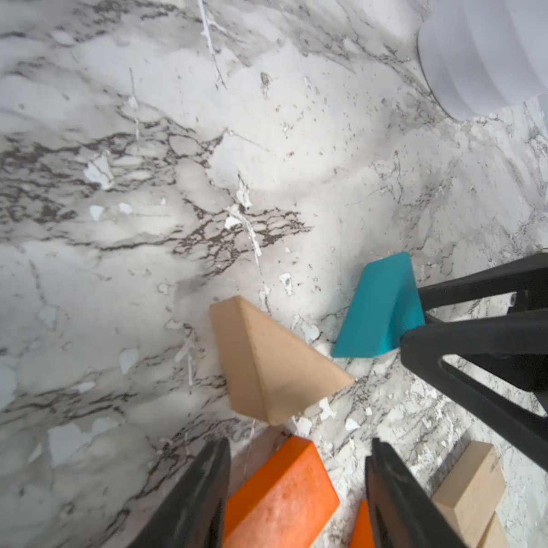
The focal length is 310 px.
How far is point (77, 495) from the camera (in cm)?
8.8
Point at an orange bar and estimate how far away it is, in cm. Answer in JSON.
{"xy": [283, 507], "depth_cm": 10.8}
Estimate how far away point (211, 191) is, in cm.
12.9
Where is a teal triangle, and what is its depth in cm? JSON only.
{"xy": [387, 313], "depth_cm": 14.2}
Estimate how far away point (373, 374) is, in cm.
16.8
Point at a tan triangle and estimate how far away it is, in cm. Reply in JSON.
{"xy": [280, 375], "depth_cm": 10.1}
